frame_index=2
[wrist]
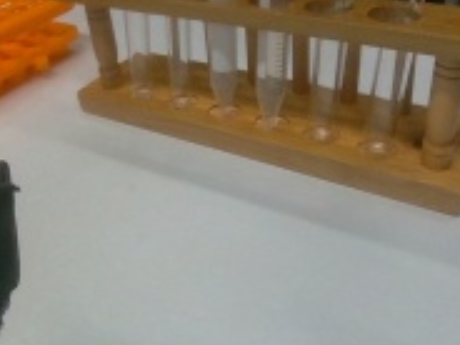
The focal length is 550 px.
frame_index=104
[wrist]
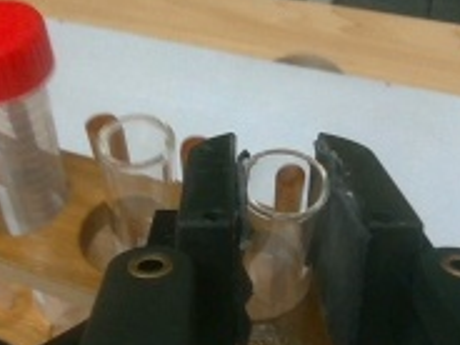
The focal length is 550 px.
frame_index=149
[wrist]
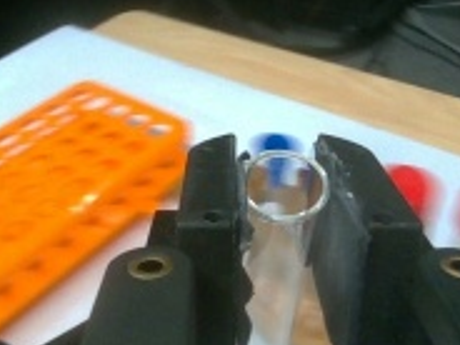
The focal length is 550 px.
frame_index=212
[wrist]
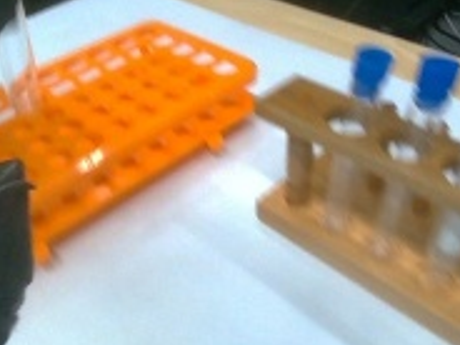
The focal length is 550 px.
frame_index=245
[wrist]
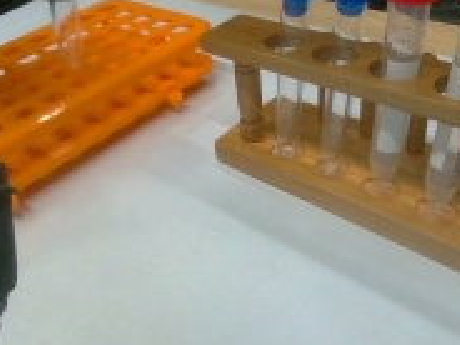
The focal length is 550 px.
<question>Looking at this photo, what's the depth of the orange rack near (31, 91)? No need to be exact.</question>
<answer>14 inches.</answer>
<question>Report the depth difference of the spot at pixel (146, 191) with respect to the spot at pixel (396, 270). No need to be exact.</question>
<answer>3 inches.</answer>
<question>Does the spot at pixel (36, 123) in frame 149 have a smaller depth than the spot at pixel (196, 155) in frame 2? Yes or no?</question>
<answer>No.</answer>
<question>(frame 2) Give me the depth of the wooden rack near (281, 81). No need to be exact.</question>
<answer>11 inches.</answer>
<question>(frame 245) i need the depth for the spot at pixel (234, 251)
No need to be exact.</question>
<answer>11 inches.</answer>
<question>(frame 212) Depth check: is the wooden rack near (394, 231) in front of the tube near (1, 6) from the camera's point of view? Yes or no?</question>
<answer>No.</answer>
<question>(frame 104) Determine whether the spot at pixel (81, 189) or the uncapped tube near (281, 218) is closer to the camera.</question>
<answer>The uncapped tube near (281, 218).</answer>
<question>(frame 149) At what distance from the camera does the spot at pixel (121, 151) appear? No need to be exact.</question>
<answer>14 inches.</answer>
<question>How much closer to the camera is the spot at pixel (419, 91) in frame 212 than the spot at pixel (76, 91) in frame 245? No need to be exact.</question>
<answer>5 inches.</answer>
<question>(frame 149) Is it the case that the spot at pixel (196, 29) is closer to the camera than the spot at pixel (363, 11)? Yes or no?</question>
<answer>Yes.</answer>
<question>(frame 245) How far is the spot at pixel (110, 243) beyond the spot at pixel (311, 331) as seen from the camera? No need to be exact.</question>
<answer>2 inches.</answer>
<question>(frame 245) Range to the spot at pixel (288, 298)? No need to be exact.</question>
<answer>10 inches.</answer>
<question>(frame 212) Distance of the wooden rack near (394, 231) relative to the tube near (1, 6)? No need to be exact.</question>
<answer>8 inches.</answer>
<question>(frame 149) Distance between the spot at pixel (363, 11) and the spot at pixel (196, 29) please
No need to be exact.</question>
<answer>43 inches.</answer>
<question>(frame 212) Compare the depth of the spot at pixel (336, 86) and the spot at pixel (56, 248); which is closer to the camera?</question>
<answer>The spot at pixel (56, 248).</answer>
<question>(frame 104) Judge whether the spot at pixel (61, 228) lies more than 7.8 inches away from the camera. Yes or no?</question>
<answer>No.</answer>
